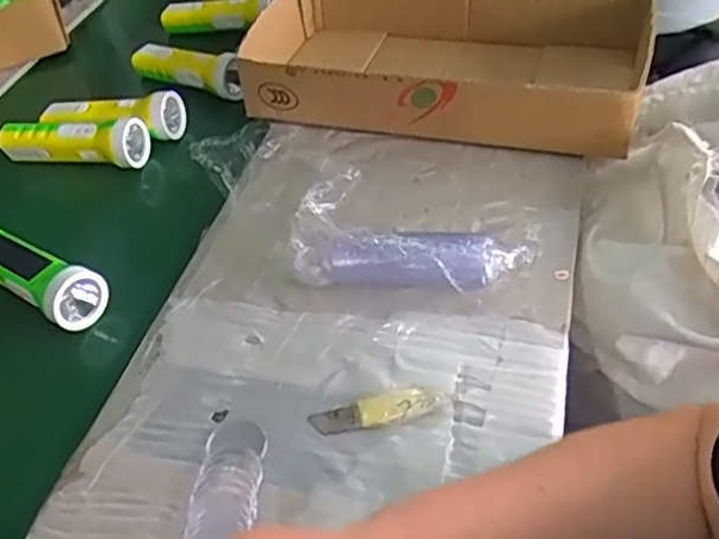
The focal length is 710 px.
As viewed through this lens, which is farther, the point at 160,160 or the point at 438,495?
the point at 160,160

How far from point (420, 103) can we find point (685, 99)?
257 millimetres

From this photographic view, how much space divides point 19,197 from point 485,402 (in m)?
0.53

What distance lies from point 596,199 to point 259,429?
15.41 inches

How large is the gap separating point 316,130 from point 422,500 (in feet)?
1.43

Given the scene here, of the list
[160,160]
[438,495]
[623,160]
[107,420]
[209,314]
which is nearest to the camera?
[438,495]

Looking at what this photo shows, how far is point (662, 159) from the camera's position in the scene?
65.1cm

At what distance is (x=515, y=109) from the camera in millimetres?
630

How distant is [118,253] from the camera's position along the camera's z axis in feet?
2.18

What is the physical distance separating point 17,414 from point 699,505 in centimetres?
53.5

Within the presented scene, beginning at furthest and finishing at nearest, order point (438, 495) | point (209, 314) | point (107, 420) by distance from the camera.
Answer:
point (209, 314) > point (107, 420) > point (438, 495)

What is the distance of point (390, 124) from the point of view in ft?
2.26

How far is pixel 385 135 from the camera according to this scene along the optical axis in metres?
0.70

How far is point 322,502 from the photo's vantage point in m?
0.47

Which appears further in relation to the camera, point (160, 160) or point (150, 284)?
point (160, 160)

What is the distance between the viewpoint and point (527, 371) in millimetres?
526

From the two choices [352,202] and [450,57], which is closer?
[352,202]

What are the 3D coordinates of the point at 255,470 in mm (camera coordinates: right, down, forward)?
(-72, 139, 488)

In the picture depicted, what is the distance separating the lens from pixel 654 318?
546 mm

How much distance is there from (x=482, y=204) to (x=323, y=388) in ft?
0.77

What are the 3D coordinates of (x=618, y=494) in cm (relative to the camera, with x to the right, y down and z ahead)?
(13.1, 11.3, 36.2)

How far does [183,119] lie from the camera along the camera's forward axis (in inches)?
28.57

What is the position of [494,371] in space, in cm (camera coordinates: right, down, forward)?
(10.0, 7.6, 53.0)
